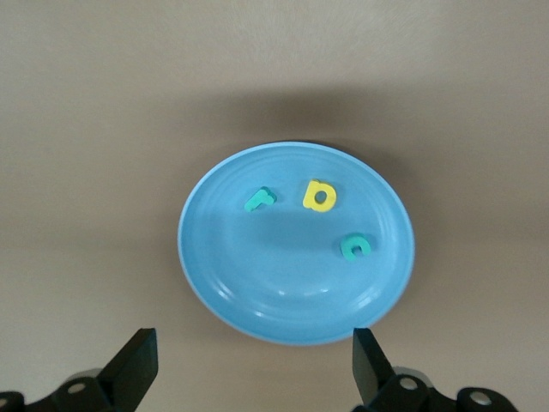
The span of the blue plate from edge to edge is 19cm.
